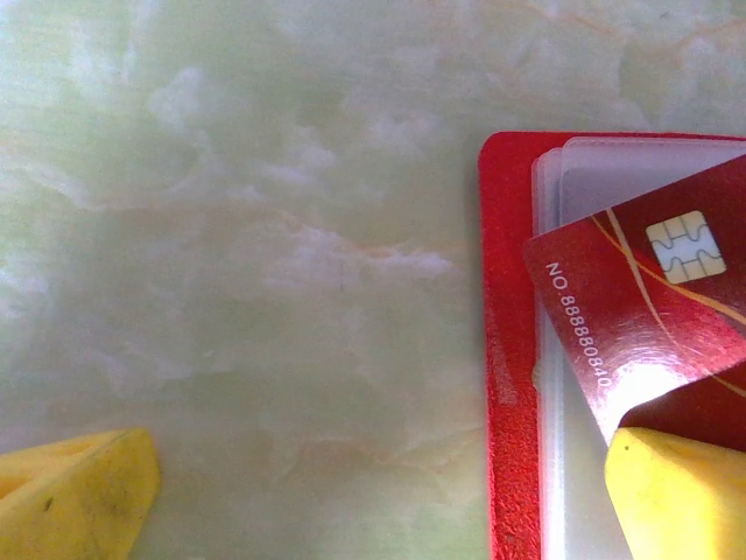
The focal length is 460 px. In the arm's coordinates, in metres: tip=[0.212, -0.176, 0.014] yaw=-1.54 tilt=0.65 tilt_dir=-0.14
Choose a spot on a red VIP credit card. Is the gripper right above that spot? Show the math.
Red VIP credit card: pixel (641, 280)
Where the gripper would land: (375, 419)
Gap right in the picture: about 0.046 m
Gap up in the picture: about 0.029 m
Picture right, in the arm's axes = (cos(yaw), sin(yaw)) = (cos(-1.54), sin(-1.54)) = (0.031, -1.000)
Picture up, in the arm's axes = (-sin(yaw), cos(yaw)) = (1.000, 0.031)
Move = gap right * picture right + gap up * picture up = 0.046 * (0.031, -1.000) + 0.029 * (1.000, 0.031) = (0.030, -0.045) m
New position = tip + move = (0.212, -0.176) + (0.030, -0.045) = (0.242, -0.221) m
Distance to move = sqrt(0.030^2 + (-0.045)^2) = 0.054 m
Lined up (within 0.02 m)? 0.054 >= 0.02, so no
